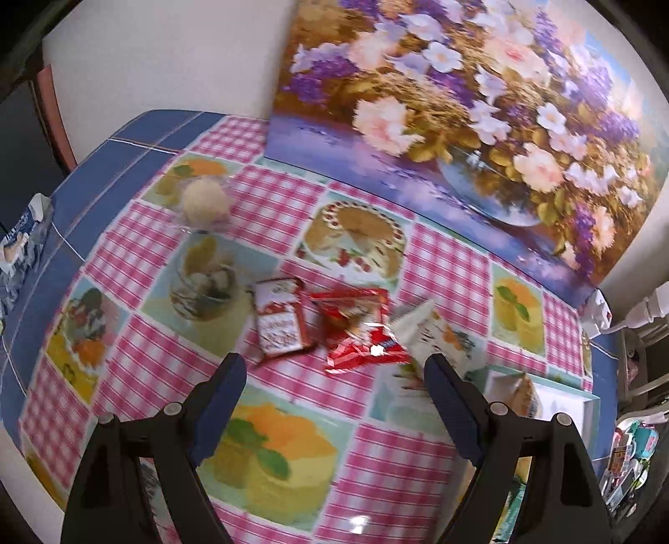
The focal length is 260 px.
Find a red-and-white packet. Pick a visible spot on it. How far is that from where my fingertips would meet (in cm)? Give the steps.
Where the fingertips would meet: pixel (333, 354), depth ≈ 13.1 cm
Red-and-white packet: pixel (281, 320), depth ≈ 21.0 cm
Forward = object depth - fingertip depth = 21.0 - 13.1 = 7.9 cm
Right of the fingertips ≈ -4.3 cm
Down from the fingertips ≈ -0.7 cm
Total distance = sqrt(forward^2 + right^2 + down^2) = sqrt(7.9^2 + (-4.3)^2 + (-0.7)^2) = 9.0 cm
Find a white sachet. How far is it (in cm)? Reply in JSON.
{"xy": [430, 330], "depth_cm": 23.6}
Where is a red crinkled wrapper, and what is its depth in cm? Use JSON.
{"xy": [361, 334], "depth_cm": 19.6}
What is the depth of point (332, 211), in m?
0.306
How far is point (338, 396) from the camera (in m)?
0.212
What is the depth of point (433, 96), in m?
0.219
